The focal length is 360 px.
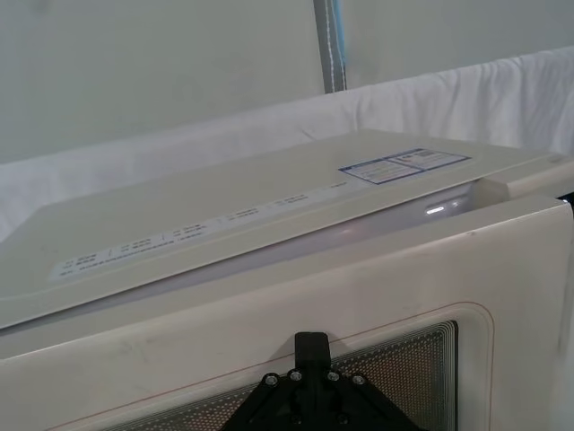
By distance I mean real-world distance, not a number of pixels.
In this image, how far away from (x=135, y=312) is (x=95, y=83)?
628mm

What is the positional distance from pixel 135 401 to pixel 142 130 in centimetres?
62.1

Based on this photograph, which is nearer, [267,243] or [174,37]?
[267,243]

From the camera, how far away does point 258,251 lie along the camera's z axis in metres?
0.205

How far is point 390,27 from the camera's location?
0.807 meters

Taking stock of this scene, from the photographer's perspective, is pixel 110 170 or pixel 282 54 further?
pixel 282 54

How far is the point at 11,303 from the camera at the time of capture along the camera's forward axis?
0.189 meters

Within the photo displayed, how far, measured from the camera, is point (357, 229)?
22.0 centimetres

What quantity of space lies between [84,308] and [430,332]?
0.597 ft

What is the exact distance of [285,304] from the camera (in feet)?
0.565

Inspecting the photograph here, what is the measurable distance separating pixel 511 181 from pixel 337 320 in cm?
15.8

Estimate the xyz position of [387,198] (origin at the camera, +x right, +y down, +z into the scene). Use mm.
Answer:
(67, -12, 242)

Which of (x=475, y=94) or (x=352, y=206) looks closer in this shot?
(x=352, y=206)

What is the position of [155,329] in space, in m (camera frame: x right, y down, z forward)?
(-0.062, 0.053, 0.165)

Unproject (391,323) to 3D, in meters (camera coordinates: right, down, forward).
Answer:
(0.053, 0.056, 0.184)

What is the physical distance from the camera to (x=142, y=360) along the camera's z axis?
166 millimetres

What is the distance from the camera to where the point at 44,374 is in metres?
0.160

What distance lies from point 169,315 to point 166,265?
4.2cm

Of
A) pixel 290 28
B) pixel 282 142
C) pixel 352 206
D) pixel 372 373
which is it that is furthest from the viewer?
pixel 290 28

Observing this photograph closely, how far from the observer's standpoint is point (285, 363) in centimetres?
17.8

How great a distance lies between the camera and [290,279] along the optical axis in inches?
6.83

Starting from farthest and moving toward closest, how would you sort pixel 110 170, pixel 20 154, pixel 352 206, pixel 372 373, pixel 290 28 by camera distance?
pixel 290 28
pixel 20 154
pixel 110 170
pixel 352 206
pixel 372 373

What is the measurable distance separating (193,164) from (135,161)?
75mm
